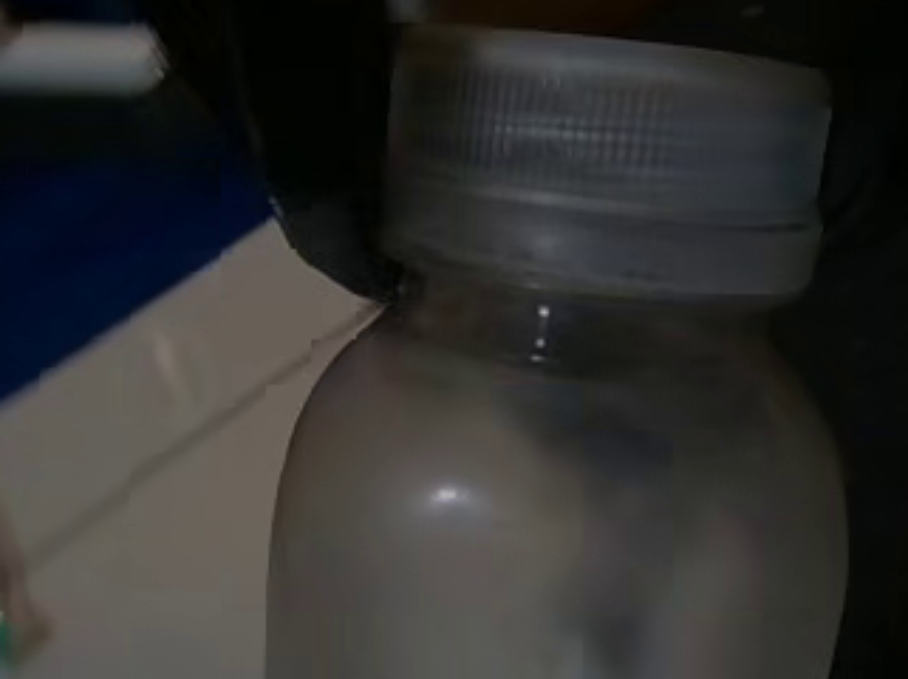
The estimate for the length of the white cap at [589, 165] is 3.2 centimetres.
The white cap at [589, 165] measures 1.8 centimetres across.
